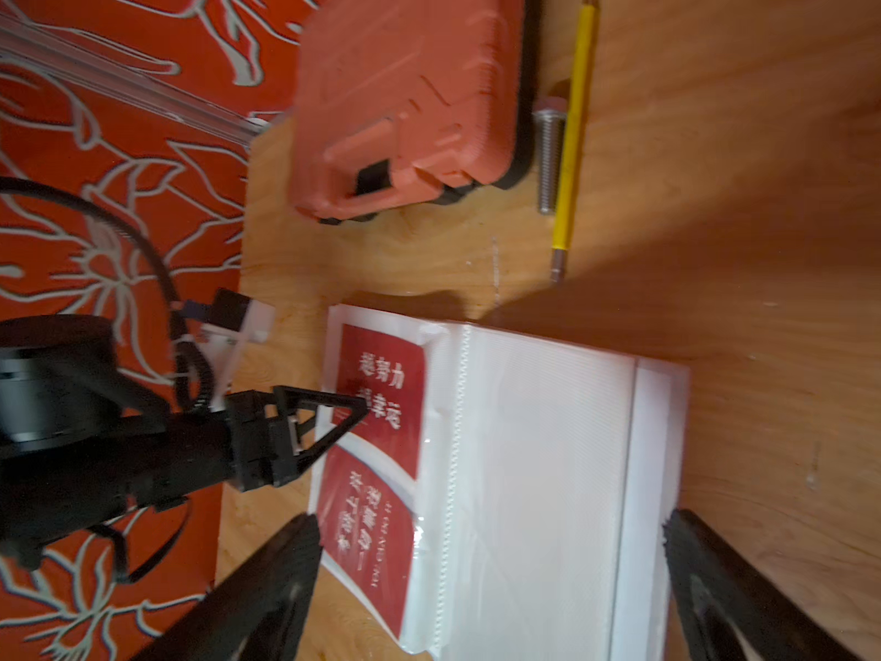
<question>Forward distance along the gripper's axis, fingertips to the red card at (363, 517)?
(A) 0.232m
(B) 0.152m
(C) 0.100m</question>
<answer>(B)</answer>
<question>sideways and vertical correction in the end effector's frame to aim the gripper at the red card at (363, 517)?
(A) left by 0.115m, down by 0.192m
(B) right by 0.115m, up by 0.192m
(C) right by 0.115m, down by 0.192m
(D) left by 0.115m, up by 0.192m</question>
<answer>(A)</answer>
